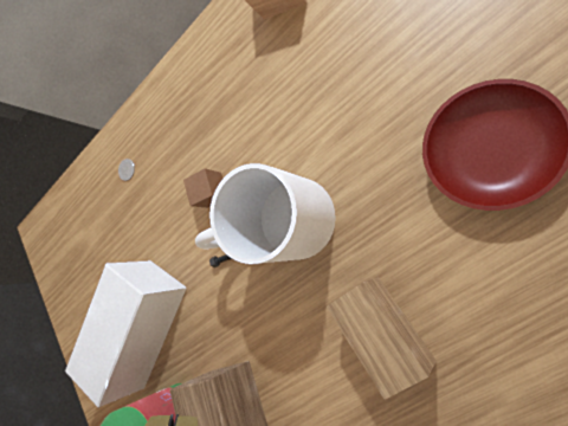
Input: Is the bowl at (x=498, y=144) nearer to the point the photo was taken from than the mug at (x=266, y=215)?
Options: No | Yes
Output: Yes
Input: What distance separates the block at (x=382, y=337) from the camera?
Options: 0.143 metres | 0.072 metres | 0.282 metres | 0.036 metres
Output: 0.282 metres
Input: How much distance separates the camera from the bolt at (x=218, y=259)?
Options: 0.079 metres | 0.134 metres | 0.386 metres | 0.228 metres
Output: 0.386 metres
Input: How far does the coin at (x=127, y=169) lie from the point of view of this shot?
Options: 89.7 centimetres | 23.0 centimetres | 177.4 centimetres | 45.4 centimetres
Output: 45.4 centimetres
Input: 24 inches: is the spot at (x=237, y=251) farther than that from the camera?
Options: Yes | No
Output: No
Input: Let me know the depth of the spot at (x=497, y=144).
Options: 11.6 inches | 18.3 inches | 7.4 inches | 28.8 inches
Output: 11.6 inches
